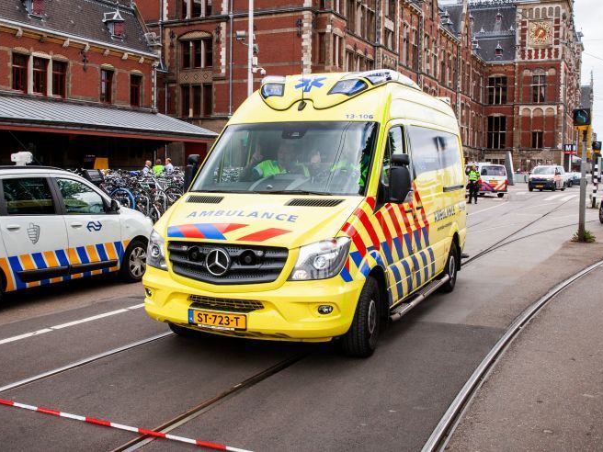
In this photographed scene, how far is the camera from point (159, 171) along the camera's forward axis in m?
23.1

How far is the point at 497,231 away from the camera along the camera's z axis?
19053 millimetres

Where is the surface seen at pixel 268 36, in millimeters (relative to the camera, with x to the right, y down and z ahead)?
(-1961, -11358, 42487)

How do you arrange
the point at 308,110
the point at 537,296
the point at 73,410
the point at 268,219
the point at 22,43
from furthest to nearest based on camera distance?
the point at 22,43 > the point at 537,296 > the point at 308,110 > the point at 268,219 > the point at 73,410

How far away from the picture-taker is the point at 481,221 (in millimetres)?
22415

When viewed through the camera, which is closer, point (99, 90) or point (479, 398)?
point (479, 398)

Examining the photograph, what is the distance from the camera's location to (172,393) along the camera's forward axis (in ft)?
17.3

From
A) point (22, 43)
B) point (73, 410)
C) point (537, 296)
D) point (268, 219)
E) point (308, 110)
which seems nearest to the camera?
point (73, 410)

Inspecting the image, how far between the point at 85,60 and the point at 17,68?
3715 millimetres

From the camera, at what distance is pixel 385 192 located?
6.58 meters

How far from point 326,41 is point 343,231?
122ft

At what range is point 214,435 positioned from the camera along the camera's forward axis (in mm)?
4482

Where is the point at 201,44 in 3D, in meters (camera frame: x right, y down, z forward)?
(-6.33, -11.52, 44.89)

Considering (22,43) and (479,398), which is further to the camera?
(22,43)

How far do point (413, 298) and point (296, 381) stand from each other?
8.12ft

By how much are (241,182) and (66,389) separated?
249 cm

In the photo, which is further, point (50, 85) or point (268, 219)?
point (50, 85)

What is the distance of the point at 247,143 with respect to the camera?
275 inches

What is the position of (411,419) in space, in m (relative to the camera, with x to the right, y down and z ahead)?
(0.74, 1.31, 4.85)

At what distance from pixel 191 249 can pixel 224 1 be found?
39971mm

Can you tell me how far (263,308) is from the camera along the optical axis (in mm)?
5641

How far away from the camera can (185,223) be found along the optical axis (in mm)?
6037

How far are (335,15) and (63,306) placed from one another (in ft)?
119
